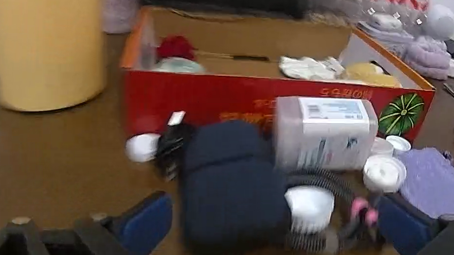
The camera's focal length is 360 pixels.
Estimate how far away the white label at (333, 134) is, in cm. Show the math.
Physical span ≈ 6.1 cm
Opposite edges: (333, 169), (334, 98)
Apparent span = √((334 − 333)² + (169 − 98)²) = 71 px
Depth = focal length × physical span ÷ apparent span = 360 × 6.1 ÷ 71 = 30.9 cm
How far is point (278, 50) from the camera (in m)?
0.558
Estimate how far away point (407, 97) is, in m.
0.378
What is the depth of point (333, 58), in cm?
58.5
